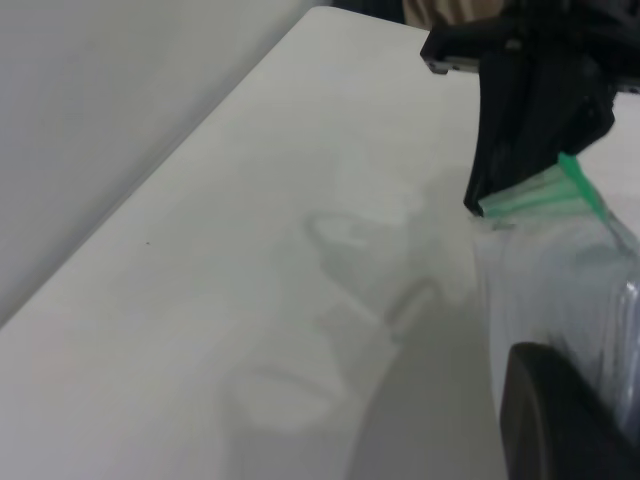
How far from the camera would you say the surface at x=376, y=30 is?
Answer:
Its depth is about 0.621 meters.
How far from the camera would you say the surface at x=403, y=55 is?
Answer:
Its depth is about 0.590 meters.
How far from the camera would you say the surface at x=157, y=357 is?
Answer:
Its depth is about 0.340 meters.
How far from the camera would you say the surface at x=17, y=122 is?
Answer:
Its depth is about 0.363 meters.
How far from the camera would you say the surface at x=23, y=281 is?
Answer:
Its depth is about 0.400 meters.
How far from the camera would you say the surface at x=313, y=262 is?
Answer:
Its depth is about 0.380 meters.
